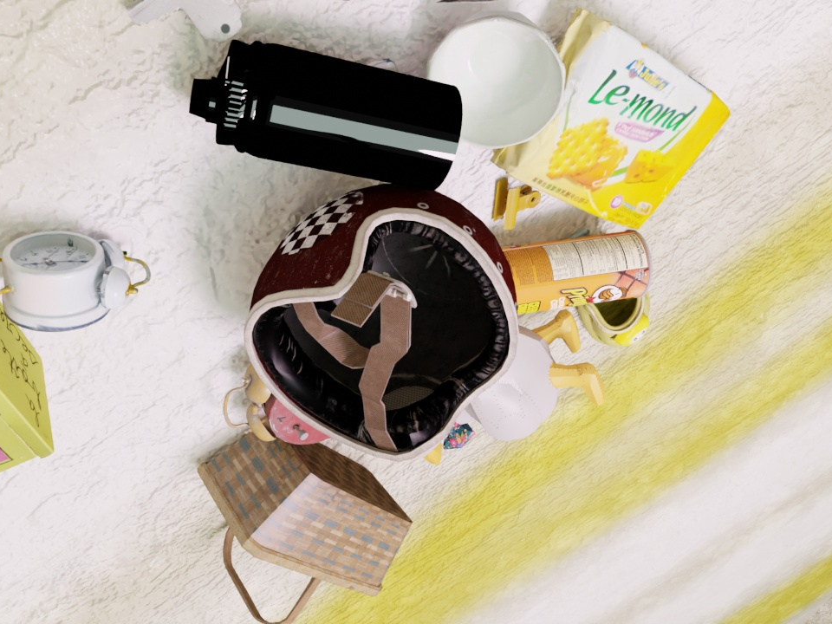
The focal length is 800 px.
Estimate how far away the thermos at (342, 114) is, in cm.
61.8
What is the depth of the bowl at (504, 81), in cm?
67.9
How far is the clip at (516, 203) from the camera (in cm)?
82.4
